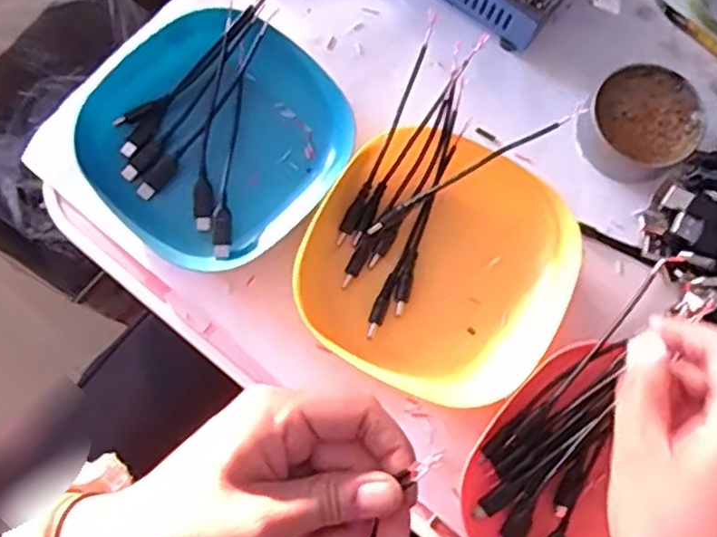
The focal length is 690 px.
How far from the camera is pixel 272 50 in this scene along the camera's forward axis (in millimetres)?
407

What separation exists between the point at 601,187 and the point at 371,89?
15.1cm

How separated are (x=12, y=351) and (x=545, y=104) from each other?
3.300 ft

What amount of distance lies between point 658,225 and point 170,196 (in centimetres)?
28.0

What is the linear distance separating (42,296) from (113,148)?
74.9cm

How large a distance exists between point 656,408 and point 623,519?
4.8 cm

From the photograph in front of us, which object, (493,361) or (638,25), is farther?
(638,25)

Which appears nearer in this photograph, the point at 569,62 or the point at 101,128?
the point at 101,128

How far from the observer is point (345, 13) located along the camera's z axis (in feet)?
1.431

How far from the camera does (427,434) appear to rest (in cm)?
38.3

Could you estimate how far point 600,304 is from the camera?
0.408 metres

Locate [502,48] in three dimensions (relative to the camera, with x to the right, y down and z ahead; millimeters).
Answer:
(90, -138, 435)

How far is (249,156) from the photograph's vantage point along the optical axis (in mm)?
409

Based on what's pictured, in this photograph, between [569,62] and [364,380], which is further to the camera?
[569,62]

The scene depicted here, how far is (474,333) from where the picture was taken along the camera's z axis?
1.295 feet

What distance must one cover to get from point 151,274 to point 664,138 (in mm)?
311

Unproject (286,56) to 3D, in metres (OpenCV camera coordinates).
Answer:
(-0.043, -0.127, 0.409)

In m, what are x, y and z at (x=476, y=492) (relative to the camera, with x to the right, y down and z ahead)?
(0.061, 0.117, 0.366)

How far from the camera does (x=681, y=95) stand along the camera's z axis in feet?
1.349

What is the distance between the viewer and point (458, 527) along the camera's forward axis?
369 millimetres

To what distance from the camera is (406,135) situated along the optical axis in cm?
38.8
